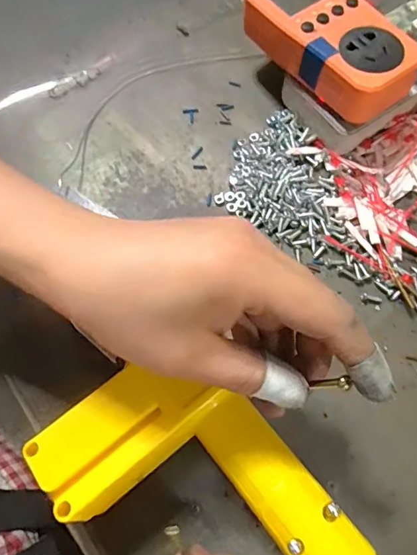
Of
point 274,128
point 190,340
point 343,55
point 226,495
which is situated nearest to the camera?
point 190,340

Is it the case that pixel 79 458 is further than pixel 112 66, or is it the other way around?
pixel 112 66

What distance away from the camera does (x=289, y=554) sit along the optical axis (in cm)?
19.1

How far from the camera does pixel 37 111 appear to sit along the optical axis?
0.337 meters

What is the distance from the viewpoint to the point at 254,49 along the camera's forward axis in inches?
14.42

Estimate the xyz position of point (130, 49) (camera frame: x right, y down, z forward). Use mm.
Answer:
(-65, -190, 362)

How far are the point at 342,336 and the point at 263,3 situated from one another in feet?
0.843

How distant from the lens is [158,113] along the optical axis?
0.340m

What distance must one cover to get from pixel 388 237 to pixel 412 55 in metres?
0.118

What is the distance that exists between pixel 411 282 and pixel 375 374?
0.147 meters

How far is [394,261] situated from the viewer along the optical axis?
289mm

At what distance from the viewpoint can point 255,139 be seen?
325mm

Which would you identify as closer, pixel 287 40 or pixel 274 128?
pixel 287 40

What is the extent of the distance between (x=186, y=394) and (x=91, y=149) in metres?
0.207

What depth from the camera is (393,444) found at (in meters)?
0.248

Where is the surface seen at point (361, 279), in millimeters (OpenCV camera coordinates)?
(103, 1, 284)

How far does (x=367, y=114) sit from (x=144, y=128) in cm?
16.6

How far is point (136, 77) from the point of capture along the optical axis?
1.173 ft

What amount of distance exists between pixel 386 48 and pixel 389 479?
267 mm

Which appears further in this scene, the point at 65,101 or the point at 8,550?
the point at 65,101

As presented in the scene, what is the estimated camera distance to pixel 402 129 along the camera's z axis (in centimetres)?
31.5

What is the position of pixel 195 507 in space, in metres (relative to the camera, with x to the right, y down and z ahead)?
(-0.007, 0.130, 0.244)

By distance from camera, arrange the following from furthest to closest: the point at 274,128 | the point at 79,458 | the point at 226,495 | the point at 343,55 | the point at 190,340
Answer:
1. the point at 274,128
2. the point at 343,55
3. the point at 226,495
4. the point at 79,458
5. the point at 190,340
